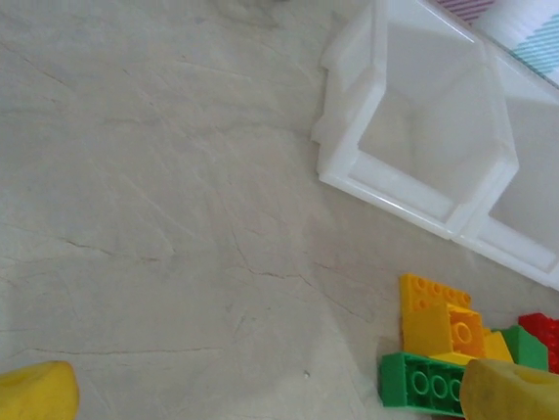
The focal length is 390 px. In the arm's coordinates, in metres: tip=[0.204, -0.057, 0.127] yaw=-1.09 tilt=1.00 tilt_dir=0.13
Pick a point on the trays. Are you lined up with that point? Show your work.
Trays: at (388, 200)
Spot straight below the gripper: (155, 405)
Error right in the picture ≈ 0.136 m
Error up in the picture ≈ 0.132 m
Picture right, in the arm's axes = (cos(yaw), sin(yaw)) = (cos(-1.09), sin(-1.09)) = (0.462, -0.887)
Picture up, in the arm's axes = (-sin(yaw), cos(yaw)) = (0.887, 0.462)
Move = error right × picture right + error up × picture up = 0.136 × (0.462, -0.887) + 0.132 × (0.887, 0.462) = (0.180, -0.060) m
Target = tip + move = (0.204, -0.057) + (0.180, -0.060) = (0.384, -0.117) m
Length of the move = √(0.180² + (-0.060)²) = 0.190 m
Lined up (within 0.02 m)? 0.190 ≥ 0.02, so no
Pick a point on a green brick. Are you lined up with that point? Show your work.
Green brick: at (427, 382)
Spot straight below the gripper: (155, 405)
Error right in the picture ≈ 0.159 m
Error up in the picture ≈ 0.014 m
Picture right, in the arm's axes = (cos(yaw), sin(yaw)) = (cos(-1.09), sin(-1.09)) = (0.462, -0.887)
Picture up, in the arm's axes = (-sin(yaw), cos(yaw)) = (0.887, 0.462)
Move = error right × picture right + error up × picture up = 0.159 × (0.462, -0.887) + 0.014 × (0.887, 0.462) = (0.086, -0.135) m
Target = tip + move = (0.204, -0.057) + (0.086, -0.135) = (0.290, -0.192) m
Length of the move = √(0.086² + (-0.135)²) = 0.160 m
Lined up (within 0.02 m)? 0.160 ≥ 0.02, so no
